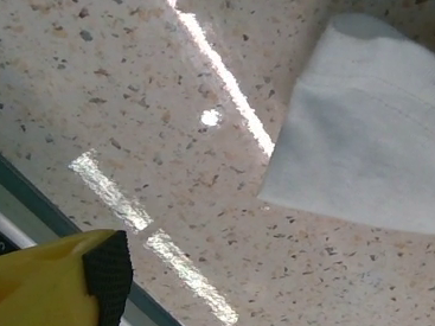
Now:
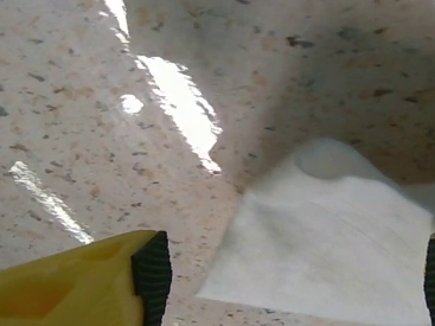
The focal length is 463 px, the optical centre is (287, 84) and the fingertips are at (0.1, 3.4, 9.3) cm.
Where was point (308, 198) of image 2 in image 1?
[350, 76]
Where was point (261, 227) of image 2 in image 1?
[311, 119]
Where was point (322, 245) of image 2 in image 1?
[371, 136]
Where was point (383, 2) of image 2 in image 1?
out of view
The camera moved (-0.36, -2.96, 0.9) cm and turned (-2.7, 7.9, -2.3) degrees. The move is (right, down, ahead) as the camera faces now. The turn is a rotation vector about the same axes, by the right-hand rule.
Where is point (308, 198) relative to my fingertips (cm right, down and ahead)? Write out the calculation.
In image 1: (350, 76)
Lens distortion: small
With the camera's turn undone = (350, 76) rotated by (2.7, -7.9, 2.3) degrees = (287, 56)
Parallax in y = 56 - 198 = -142 px
Pixels from centre = 56 - 84 = -28 px
Depth = (focal length × move down - pixels from centre × move ahead) / parallax = (463 × (-2.96) - (-28) × 0.9) / (-142) = (-1370.48 - (-25.2)) / (-142) = -1345.28 / (-142) = 9.5 cm
Right of the camera = (x - centre x) × depth / focal length = (308 - 287) × 9.5 / 463 = 0.4 cm
Down from the camera = (y - centre y) × depth / focal length = (198 - 84) × 9.5 / 463 = 2.3 cm
From the fingertips = (right, down, depth) - fingertips = (0.4, 2.3, 9.5) - (0.1, 3.4, 9.3) = (0.3, -1.1, 0.2) cm
If I closed now, would that point be between the fingertips? maybe
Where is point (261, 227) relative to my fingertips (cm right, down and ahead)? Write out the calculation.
In image 1: (311, 119)
Lens distortion: small
With the camera's turn undone = (311, 119) rotated by (2.7, -7.9, 2.3) degrees = (246, 97)
Parallax in y = 97 - 227 = -130 px
Pixels from centre = 97 - 84 = 13 px
Depth = (focal length × move down - pixels from centre × move ahead) / parallax = (463 × (-2.96) - 13 × 0.9) / (-130) = (-1370.48 - 11.7) / (-130) = -1382.18 / (-130) = 10.6 cm
Right of the camera = (x - centre x) × depth / focal length = (261 - 287) × 10.6 / 463 = -0.6 cm
Down from the camera = (y - centre y) × depth / focal length = (227 - 84) × 10.6 / 463 = 3.3 cm
From the fingertips = (right, down, depth) - fingertips = (-0.6, 3.3, 10.6) - (0.1, 3.4, 9.3) = (-0.7, -0.1, 1.3) cm
If I closed now, would that point be between the fingertips? maybe
